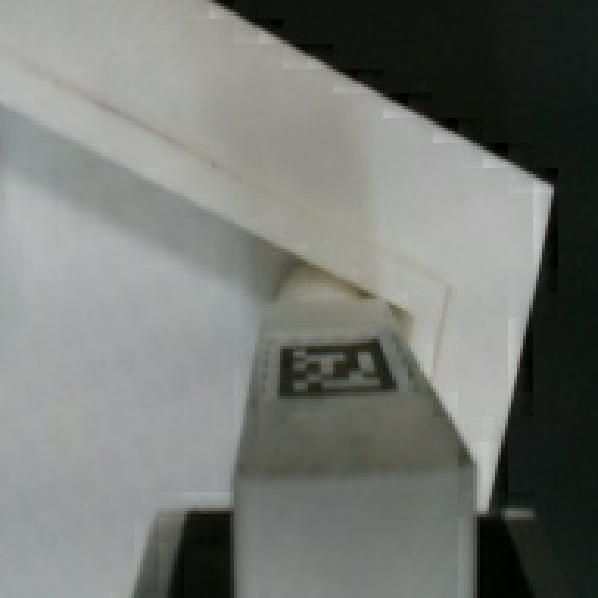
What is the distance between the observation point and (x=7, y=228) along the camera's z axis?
149 mm

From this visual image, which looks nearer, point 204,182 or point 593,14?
point 204,182

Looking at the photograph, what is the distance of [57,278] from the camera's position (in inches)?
5.94

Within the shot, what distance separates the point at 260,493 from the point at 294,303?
0.226ft

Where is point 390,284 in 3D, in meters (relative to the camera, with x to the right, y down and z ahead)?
(0.023, -0.002, 0.123)

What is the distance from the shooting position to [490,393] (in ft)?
0.41

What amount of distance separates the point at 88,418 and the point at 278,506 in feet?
0.38

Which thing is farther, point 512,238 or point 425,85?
point 425,85

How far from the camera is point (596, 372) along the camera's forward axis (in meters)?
0.15

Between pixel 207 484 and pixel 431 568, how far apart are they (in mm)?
108

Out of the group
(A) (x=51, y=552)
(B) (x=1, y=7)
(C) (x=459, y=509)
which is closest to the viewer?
(C) (x=459, y=509)

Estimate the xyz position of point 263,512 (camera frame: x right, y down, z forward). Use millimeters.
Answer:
(-4, 15, 61)

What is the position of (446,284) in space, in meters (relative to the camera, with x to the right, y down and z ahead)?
(0.037, -0.002, 0.123)

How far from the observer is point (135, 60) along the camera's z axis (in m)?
0.12

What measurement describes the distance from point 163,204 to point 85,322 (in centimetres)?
3.2

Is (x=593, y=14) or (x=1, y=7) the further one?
(x=593, y=14)

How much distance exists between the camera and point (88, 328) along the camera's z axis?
15.3cm

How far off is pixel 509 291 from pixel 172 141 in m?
0.09

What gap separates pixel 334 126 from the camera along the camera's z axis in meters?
0.12

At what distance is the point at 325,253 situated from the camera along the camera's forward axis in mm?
123

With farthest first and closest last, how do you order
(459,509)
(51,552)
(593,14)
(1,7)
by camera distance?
(51,552)
(593,14)
(1,7)
(459,509)

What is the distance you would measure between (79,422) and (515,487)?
14.0 centimetres

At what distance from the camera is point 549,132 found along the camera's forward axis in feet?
0.48
